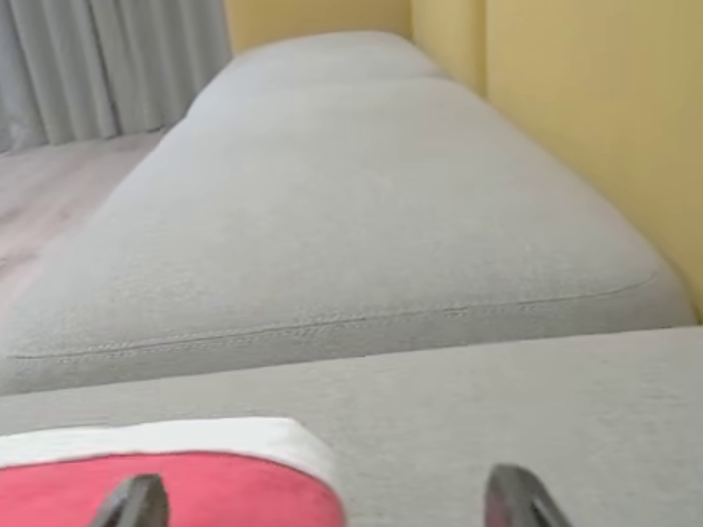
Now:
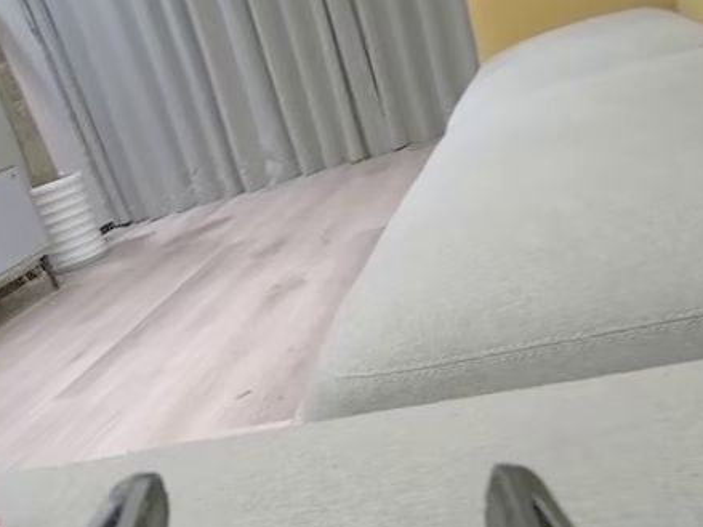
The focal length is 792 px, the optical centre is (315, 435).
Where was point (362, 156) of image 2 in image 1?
[114, 132]
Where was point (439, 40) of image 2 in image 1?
[198, 29]
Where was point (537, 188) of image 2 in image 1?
[233, 187]
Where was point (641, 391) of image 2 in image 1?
[256, 385]
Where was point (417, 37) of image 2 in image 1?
[175, 21]
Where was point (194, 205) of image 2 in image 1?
out of view
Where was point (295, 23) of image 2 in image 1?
out of view
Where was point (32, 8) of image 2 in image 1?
out of view
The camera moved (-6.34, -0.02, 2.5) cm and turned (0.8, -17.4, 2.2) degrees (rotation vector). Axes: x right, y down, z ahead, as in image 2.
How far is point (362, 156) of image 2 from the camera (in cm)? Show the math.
Same point in image 1: (114, 132)
Lens distortion: small
With the camera's turn undone = (114, 132) rotated by (-0.8, 17.4, -2.2) degrees = (348, 157)
Disparity in x = 348 - 362 = -14 px
Pixels from centre = 348 - 315 = 33 px
Depth = (focal length × move right - pixels from centre × move ahead) / disparity = (792 × (-6.34) - 33 × 2.5) / (-14) = (-5021.28 - 82.5) / (-14) = -5103.78 / (-14) = 364.6 cm
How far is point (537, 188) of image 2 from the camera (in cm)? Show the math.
Same point in image 1: (233, 187)
Lens distortion: small
With the camera's turn undone = (233, 187) rotated by (-0.8, 17.4, -2.2) degrees = (466, 195)
Disparity in x = 466 - 537 = -71 px
Pixels from centre = 466 - 315 = 151 px
Depth = (focal length × move right - pixels from centre × move ahead) / disparity = (792 × (-6.34) - 151 × 2.5) / (-71) = (-5021.28 - 377.5) / (-71) = -5398.78 / (-71) = 76.0 cm
